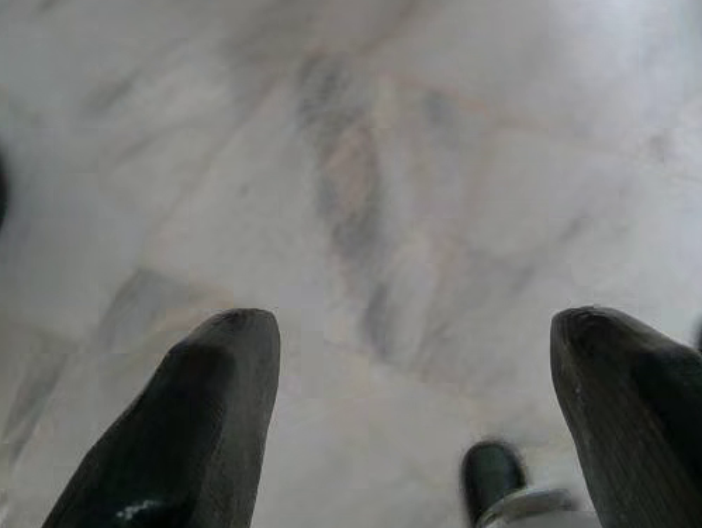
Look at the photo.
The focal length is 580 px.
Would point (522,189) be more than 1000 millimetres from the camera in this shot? No
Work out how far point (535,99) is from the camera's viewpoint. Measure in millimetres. Approximately 680 millimetres
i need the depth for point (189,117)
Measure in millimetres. Approximately 828 millimetres
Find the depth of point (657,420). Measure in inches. Approximately 2.5 inches
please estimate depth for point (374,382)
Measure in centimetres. Approximately 68.0 centimetres
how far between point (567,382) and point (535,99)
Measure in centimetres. Approximately 65.1 centimetres
